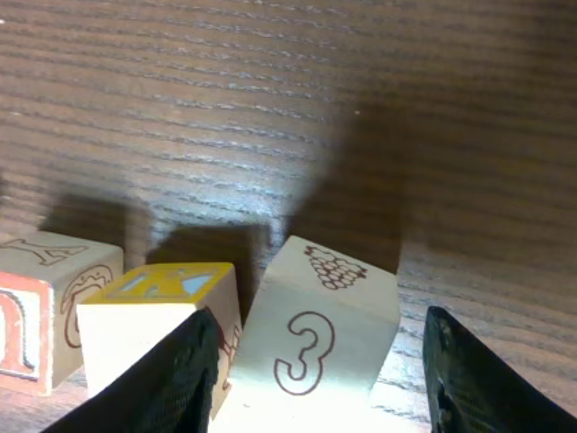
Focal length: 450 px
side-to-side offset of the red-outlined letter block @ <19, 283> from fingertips 0.068 m left
